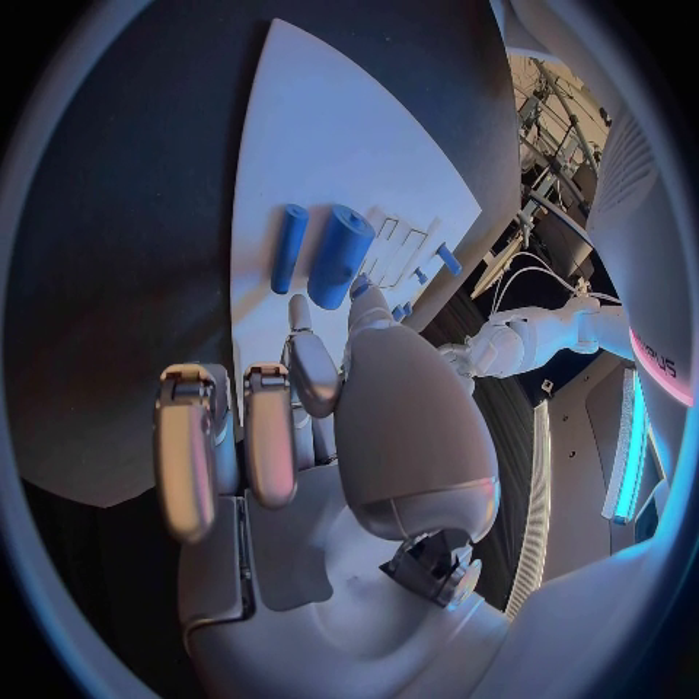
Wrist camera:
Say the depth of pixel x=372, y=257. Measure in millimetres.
About 177 mm

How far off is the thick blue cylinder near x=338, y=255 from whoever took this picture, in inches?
About 5.0 in

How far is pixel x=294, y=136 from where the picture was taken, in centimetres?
About 7.7 cm

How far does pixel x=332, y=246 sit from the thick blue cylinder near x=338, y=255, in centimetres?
About 0.6 cm

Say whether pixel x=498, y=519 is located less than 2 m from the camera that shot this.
Yes

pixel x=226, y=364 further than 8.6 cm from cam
Yes

